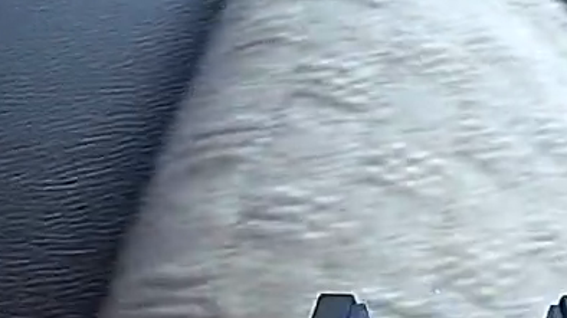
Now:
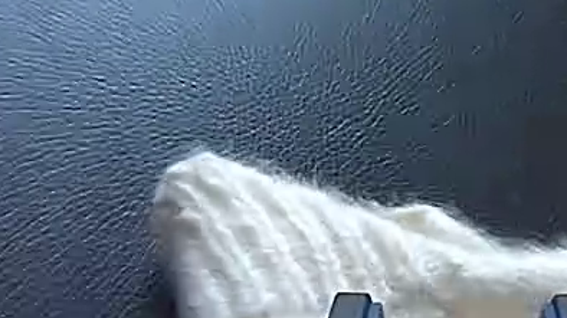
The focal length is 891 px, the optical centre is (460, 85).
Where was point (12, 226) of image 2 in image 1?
out of view
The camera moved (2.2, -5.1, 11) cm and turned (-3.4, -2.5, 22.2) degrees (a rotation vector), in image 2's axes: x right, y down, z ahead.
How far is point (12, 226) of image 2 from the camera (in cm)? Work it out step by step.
In image 1: out of view, so can't triangulate
Estimated depth: about 17.1 cm
